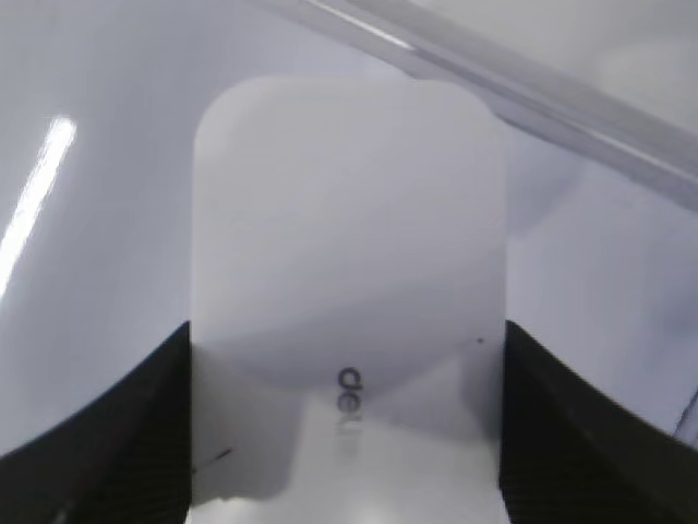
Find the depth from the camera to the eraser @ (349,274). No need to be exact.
11 cm.
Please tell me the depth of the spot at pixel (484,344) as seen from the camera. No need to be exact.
11 cm.
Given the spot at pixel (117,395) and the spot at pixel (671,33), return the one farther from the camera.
The spot at pixel (671,33).
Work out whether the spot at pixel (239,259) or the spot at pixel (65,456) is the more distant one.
The spot at pixel (239,259).
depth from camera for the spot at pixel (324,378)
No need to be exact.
11 cm.
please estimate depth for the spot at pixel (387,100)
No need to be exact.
11 cm.
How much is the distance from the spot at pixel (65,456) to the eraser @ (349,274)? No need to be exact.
6 cm.
